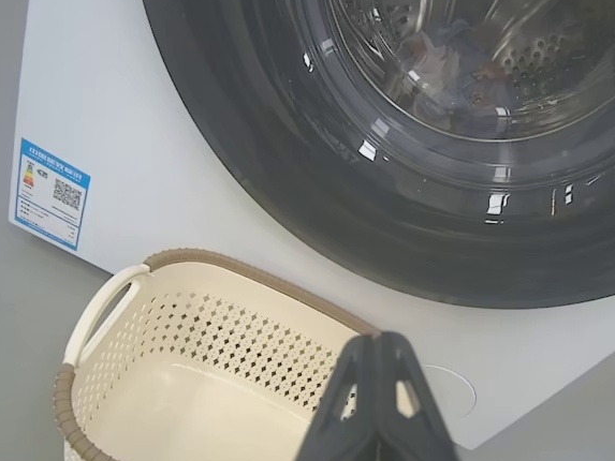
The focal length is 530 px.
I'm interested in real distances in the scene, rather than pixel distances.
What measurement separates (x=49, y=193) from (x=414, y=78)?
365 millimetres

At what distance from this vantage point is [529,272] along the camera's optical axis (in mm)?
384

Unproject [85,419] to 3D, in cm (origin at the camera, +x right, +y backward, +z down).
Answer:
(-18.5, -46.3, 16.1)

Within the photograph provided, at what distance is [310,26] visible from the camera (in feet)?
1.281

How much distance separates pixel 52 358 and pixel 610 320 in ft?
1.700

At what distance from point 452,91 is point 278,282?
239 millimetres

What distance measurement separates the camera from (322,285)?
1.666 feet

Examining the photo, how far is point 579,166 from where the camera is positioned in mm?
366

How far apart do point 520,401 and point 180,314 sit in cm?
36.1

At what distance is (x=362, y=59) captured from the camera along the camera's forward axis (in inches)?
15.64

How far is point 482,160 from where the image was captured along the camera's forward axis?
404 millimetres

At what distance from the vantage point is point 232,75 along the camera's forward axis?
0.381 metres

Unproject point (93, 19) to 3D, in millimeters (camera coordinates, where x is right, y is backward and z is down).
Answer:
(-156, -419, -155)

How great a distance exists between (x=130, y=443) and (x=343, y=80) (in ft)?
1.204

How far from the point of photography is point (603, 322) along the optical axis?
0.436 metres

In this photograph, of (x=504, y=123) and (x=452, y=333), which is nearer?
(x=504, y=123)

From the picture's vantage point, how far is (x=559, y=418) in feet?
2.448

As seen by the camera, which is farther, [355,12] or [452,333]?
[452,333]

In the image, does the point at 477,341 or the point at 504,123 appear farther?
the point at 477,341

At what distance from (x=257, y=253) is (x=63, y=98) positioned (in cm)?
20.5

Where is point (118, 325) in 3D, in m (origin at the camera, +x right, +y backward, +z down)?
(-0.152, -0.451, 0.079)
